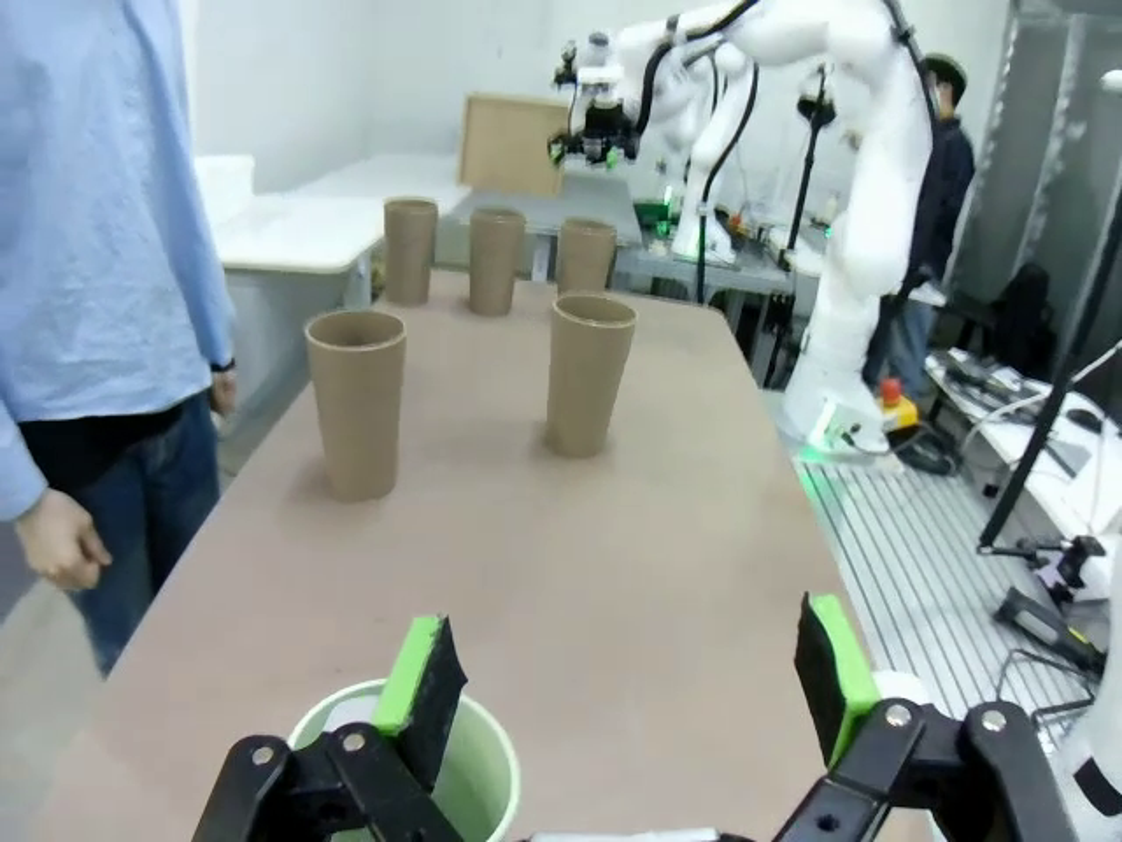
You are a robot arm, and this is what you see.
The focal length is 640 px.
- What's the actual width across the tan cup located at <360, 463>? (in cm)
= 7.3
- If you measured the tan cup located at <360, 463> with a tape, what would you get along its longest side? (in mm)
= 176
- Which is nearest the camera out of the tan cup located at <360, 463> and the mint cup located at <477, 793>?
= mint cup
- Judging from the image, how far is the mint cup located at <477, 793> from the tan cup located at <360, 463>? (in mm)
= 371
